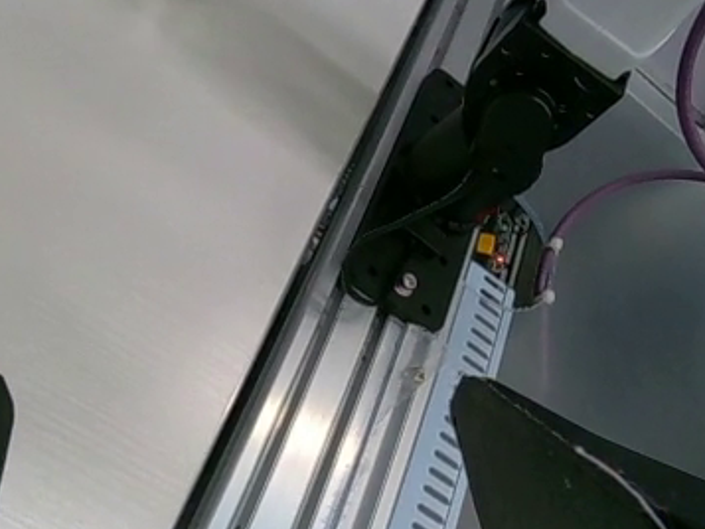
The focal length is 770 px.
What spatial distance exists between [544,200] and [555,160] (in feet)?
0.15

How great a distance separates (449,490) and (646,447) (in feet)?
0.59

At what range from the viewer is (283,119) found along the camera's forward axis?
18.56 inches

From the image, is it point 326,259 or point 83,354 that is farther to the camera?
point 326,259

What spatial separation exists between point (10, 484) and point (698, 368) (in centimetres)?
50.1

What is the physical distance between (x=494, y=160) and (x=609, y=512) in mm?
347

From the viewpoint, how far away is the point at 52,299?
1.115 feet

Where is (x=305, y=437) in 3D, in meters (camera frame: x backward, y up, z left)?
(-0.386, -0.087, 0.025)

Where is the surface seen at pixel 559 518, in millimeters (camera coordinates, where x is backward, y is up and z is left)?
(-109, -35, -28)

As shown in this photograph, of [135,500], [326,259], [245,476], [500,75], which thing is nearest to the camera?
[135,500]

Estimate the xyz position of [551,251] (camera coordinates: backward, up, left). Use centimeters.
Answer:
(-54.7, 0.8, -13.3)

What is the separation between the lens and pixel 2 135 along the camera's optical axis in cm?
35.9

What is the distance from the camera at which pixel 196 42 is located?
0.46 m

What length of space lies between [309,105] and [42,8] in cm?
16.8

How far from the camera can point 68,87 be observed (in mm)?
392

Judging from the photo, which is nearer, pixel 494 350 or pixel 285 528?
pixel 285 528

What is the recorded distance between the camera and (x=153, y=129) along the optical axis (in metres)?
0.41

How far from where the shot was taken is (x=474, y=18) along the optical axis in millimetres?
631

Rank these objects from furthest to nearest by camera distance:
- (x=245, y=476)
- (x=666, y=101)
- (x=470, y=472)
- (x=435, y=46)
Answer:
(x=666, y=101)
(x=435, y=46)
(x=245, y=476)
(x=470, y=472)

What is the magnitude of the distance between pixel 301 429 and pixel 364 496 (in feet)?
0.16

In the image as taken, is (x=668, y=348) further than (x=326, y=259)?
Yes

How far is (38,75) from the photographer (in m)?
0.39

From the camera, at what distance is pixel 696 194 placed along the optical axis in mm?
713
